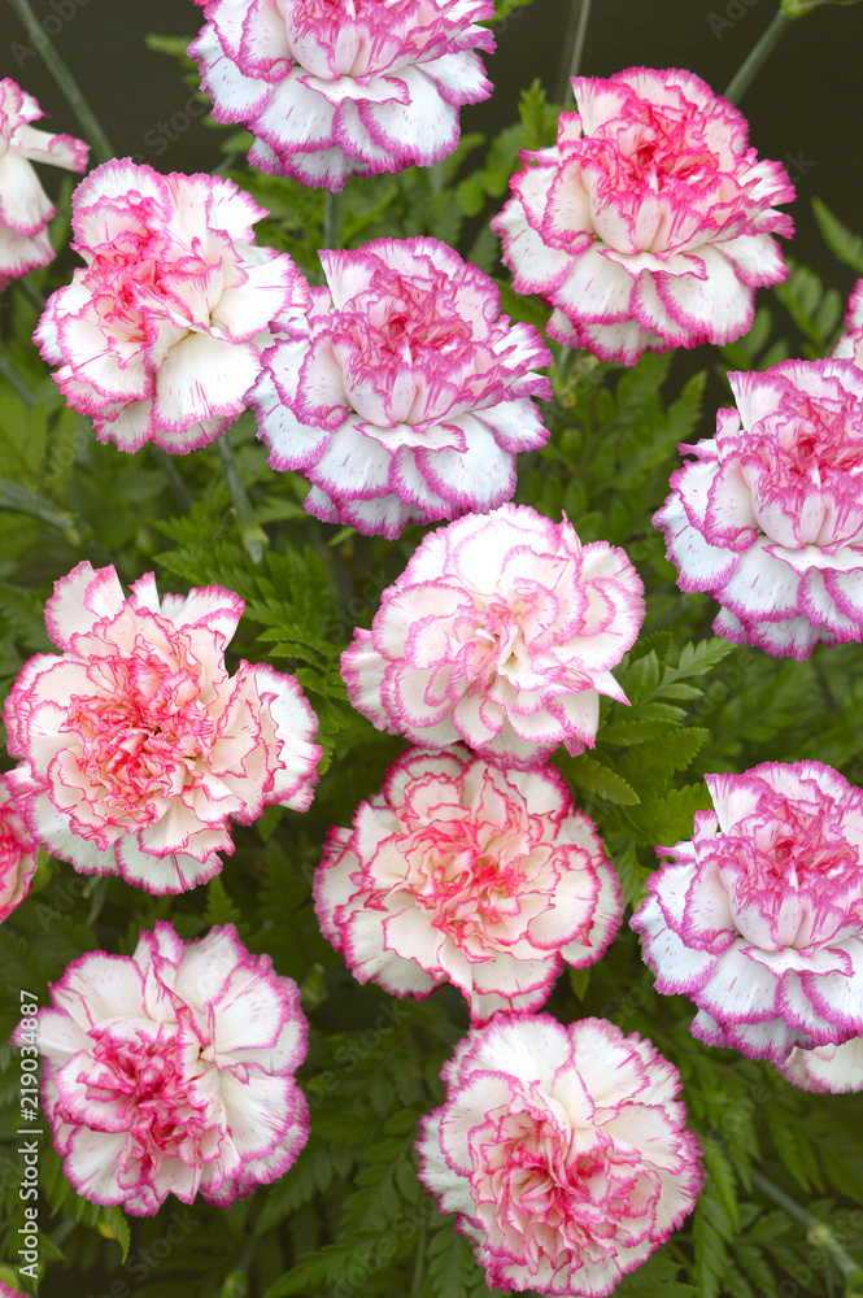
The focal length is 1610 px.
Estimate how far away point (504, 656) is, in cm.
32.4
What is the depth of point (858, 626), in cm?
33.4
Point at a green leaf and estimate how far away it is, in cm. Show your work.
Position in the image: (598, 780)
Endpoints: (561, 758), (637, 802)
Size in the image = √((637 - 561)² + (802 - 758)²) = 88 px
Real size ≈ 1.9 cm
Distance = focal length · real size / size in the image = 1610 · 1.9 / 88 = 34.8 cm
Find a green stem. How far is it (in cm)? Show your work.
Position in the image: (242, 504)
Endpoints: (221, 436), (260, 561)
Size in the image = √((260 - 221)² + (561 - 436)²) = 131 px
Real size ≈ 3.2 cm
Distance = focal length · real size / size in the image = 1610 · 3.2 / 131 = 39.3 cm
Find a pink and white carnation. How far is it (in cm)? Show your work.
Position in the image: (469, 884)
Endpoints: (318, 869), (619, 897)
Size in the image = √((619 - 318)² + (897 - 869)²) = 302 px
Real size ≈ 6.5 cm
Distance = focal length · real size / size in the image = 1610 · 6.5 / 302 = 34.7 cm
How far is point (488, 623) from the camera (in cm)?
32.8
